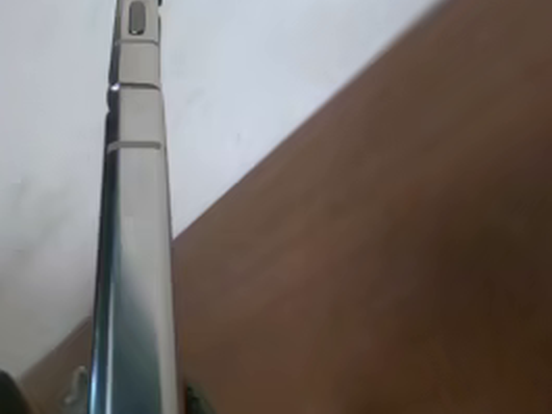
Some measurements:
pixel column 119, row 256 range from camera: 0.09 m
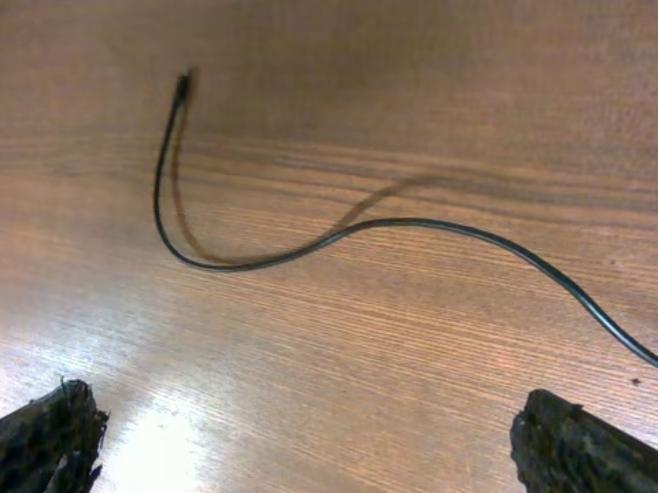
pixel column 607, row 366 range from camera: 0.24 m
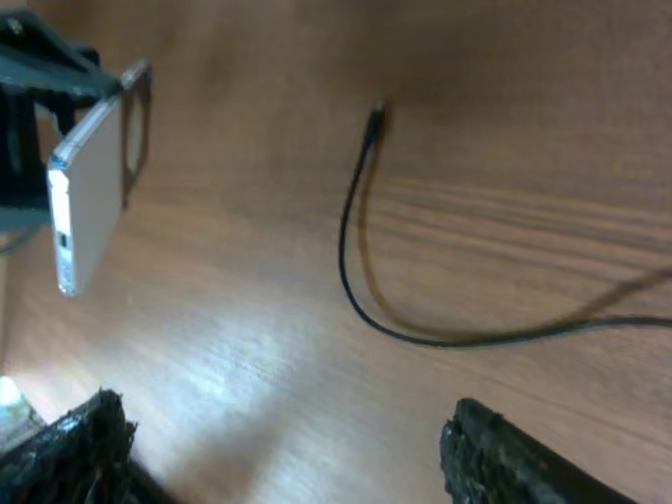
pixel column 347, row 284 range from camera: 0.32 m
